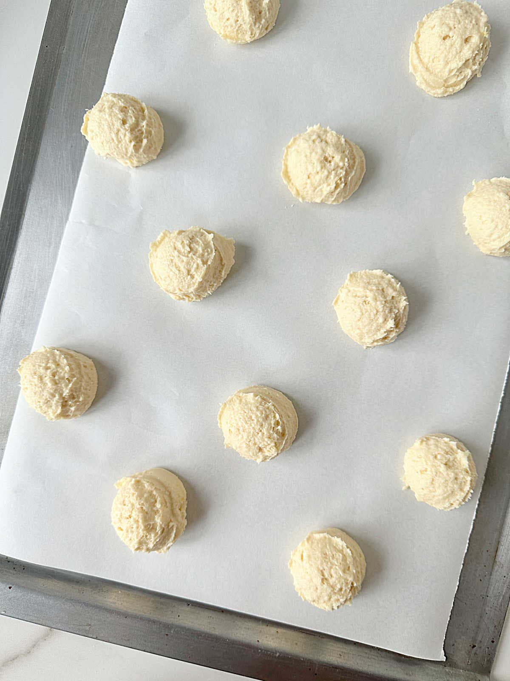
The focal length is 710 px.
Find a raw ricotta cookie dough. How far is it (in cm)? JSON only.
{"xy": [190, 262], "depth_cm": 38.3}
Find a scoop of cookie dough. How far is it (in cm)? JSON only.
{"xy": [328, 568], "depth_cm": 38.8}
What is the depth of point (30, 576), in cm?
41.1
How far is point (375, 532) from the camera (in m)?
0.41
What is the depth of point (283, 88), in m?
0.40
